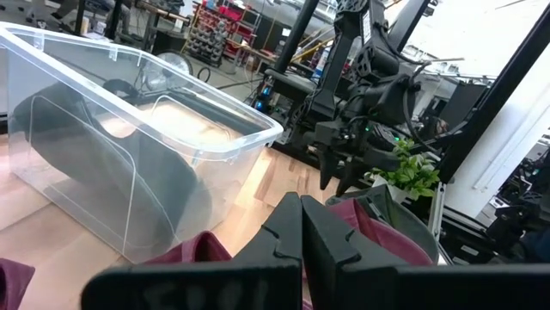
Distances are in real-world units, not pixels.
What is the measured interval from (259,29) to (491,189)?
3.95 metres

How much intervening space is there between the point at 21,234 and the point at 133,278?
0.30 metres

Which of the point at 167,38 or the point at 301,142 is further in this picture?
the point at 167,38

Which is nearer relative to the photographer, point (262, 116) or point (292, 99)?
point (262, 116)

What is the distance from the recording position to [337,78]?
68.7 cm

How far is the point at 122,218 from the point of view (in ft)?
0.87

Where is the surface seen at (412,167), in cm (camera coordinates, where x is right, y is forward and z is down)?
(29.6, 60.8, 2.1)

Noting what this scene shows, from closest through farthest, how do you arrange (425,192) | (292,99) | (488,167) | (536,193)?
(425,192)
(536,193)
(292,99)
(488,167)

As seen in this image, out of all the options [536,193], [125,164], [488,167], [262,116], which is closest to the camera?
[125,164]

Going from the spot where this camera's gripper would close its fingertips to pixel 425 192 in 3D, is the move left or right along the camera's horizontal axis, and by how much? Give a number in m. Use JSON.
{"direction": "right", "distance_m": 0.308}

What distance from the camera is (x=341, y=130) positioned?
1.529ft

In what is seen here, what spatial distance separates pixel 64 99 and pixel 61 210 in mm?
122

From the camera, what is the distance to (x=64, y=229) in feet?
0.88

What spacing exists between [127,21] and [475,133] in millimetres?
4854

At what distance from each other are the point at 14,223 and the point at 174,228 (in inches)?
5.81

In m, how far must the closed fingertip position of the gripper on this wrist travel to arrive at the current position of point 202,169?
0.14

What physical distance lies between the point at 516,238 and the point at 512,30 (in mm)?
4235

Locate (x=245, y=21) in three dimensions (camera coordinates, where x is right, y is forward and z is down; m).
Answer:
(-0.503, 4.358, -2.146)

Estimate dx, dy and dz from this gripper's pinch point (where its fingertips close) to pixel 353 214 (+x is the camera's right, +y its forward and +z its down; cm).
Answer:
(10.4, 30.7, 6.6)

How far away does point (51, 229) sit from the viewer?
263mm

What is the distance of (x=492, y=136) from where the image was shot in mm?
3566

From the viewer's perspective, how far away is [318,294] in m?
0.08

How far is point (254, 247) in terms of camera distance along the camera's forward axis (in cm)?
6.6

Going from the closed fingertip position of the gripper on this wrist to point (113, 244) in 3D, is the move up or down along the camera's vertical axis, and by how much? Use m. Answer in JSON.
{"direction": "down", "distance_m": 0.067}

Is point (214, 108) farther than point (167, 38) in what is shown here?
No

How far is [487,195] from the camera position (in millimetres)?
3502

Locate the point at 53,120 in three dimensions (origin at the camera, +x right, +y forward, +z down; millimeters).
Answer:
(-207, 255, -35)
